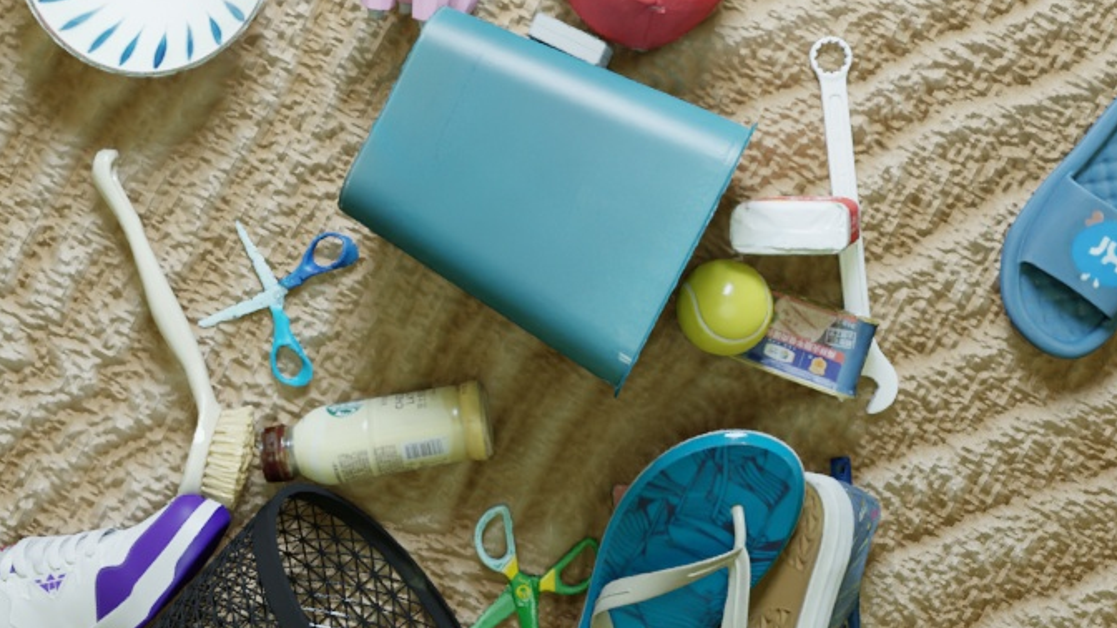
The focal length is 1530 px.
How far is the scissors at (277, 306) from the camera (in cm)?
110.2
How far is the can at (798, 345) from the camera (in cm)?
107.3
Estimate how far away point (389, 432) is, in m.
1.053
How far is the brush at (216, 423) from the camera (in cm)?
108.5
